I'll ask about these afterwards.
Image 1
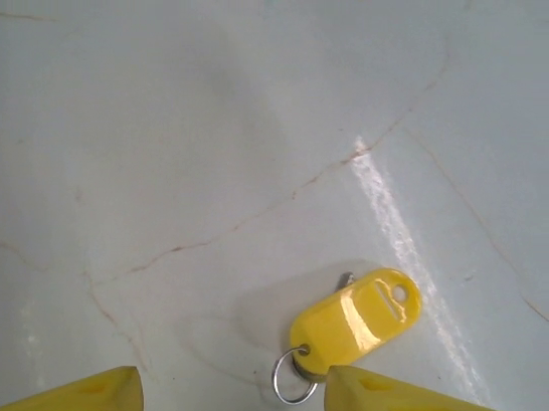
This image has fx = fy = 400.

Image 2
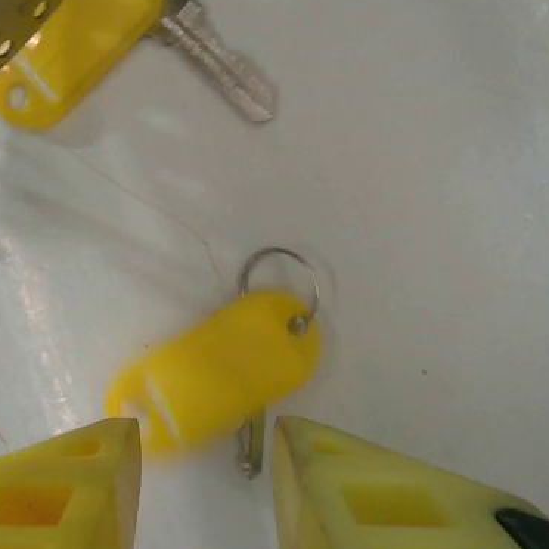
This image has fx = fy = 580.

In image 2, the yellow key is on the left.
